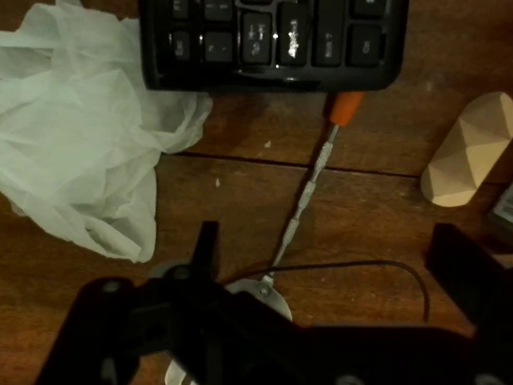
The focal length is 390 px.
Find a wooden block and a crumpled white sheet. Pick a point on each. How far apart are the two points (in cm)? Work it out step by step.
Wooden block: pixel (470, 149), depth ≈ 23.7 cm
Crumpled white sheet: pixel (76, 133), depth ≈ 21.6 cm
Difference across the image ≈ 22.9 cm
Depth difference = 23.7 - 21.6 = 2.1 cm
Distance = √(difference across the image² + depth difference²) = √(22.9² + 2.1²) = 23.0 cm
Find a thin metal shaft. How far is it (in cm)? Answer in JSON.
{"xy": [303, 203], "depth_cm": 25.7}
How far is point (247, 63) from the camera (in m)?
0.198
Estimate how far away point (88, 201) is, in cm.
22.3
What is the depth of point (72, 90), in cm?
21.1
